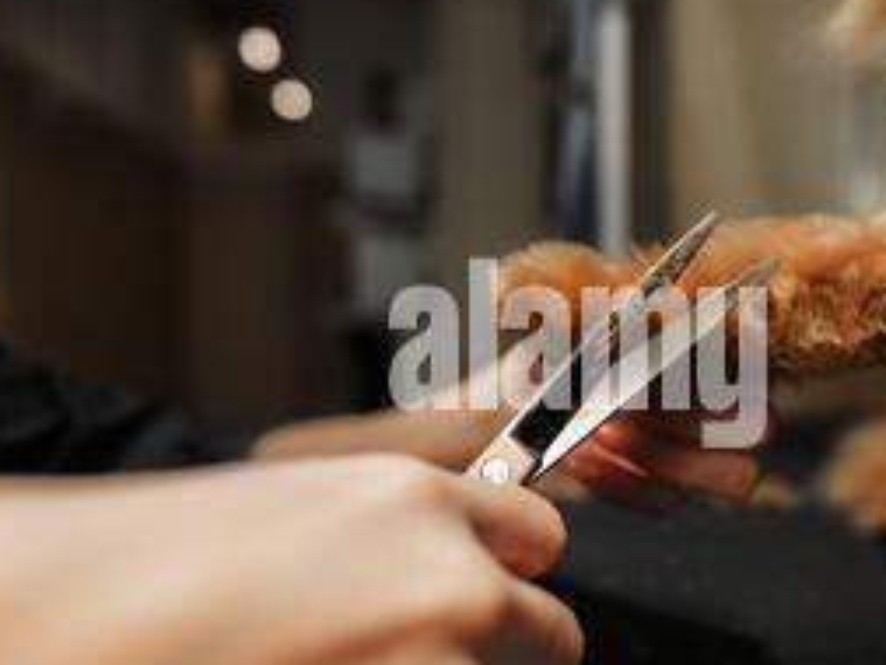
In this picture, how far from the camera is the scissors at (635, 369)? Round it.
29cm
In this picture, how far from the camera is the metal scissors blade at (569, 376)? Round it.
29cm
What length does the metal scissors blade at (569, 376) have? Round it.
8cm
